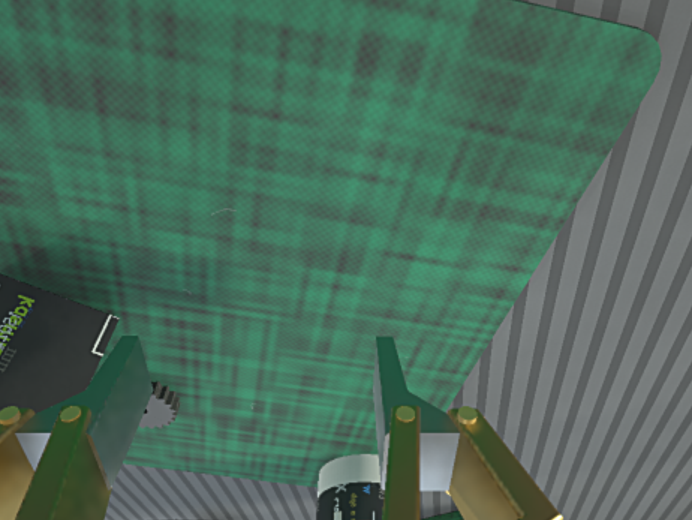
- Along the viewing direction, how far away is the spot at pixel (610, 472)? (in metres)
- 0.278 m.
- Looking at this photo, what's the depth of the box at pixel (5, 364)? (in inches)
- 6.6 in.
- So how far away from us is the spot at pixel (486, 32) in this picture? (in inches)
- 5.0 in.
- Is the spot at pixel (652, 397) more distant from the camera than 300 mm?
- No.
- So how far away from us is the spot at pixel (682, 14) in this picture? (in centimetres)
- 12.5 cm.
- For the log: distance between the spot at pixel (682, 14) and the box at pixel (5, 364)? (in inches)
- 8.5 in.
